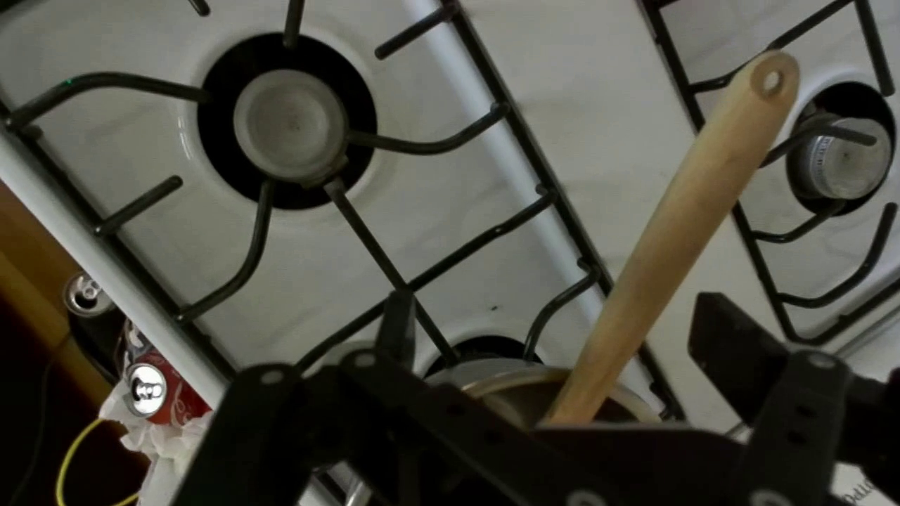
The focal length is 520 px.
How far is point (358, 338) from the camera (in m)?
0.334
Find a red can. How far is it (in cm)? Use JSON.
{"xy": [164, 401], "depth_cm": 50.0}
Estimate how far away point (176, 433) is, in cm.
52.0
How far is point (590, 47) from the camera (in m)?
0.310
